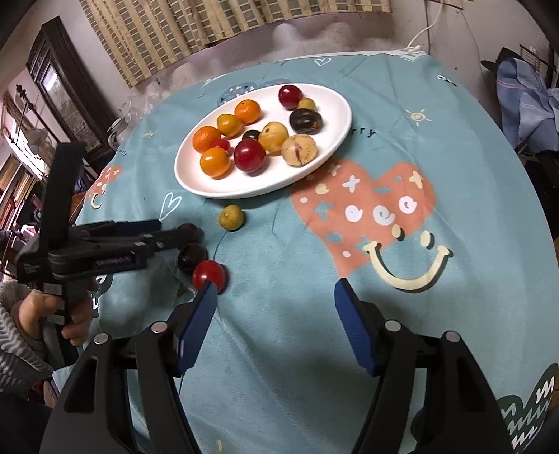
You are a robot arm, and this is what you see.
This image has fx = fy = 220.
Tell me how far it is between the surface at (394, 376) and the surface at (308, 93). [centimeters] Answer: 36.9 centimeters
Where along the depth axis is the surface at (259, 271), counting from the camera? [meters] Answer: 0.201 meters
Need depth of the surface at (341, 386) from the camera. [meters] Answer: 0.127 meters
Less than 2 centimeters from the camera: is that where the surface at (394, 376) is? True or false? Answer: False
